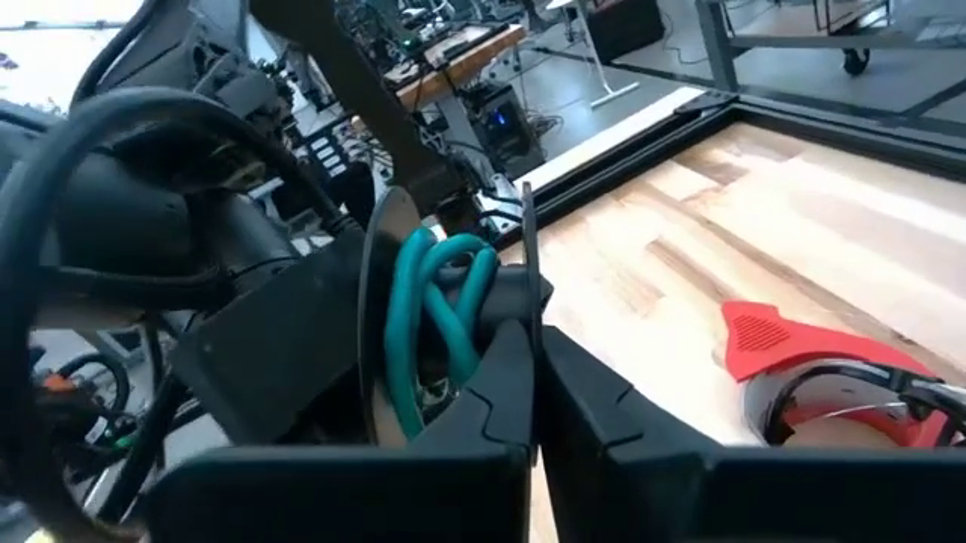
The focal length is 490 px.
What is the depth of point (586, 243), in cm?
55.2
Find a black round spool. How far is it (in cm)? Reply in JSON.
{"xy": [373, 284], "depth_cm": 10.8}
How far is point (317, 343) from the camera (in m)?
0.122
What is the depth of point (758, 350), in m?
0.274
